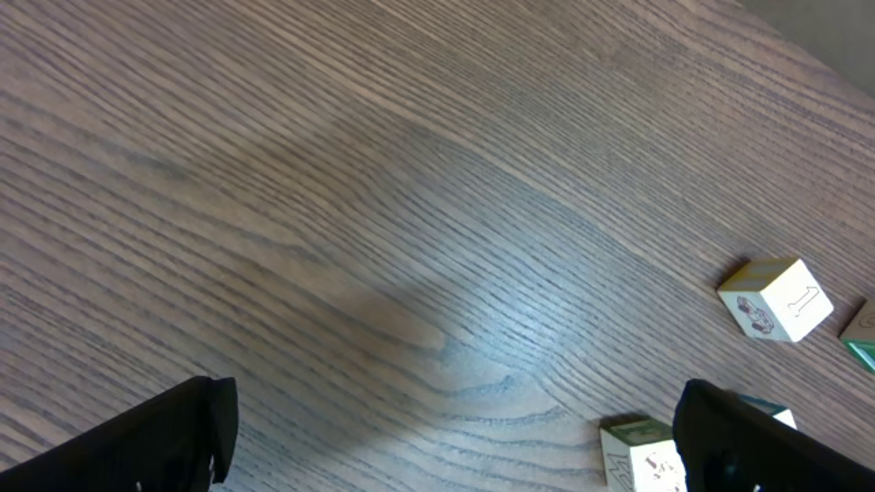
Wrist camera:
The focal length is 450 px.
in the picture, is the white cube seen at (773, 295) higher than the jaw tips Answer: Yes
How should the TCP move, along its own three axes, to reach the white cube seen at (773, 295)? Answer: Right by 16.1 cm, then down by 4.2 cm, then forward by 11.0 cm
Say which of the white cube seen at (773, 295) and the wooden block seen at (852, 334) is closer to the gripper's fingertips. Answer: The white cube
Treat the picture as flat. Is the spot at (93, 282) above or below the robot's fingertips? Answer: Above
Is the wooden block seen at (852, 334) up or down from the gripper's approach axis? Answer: Down
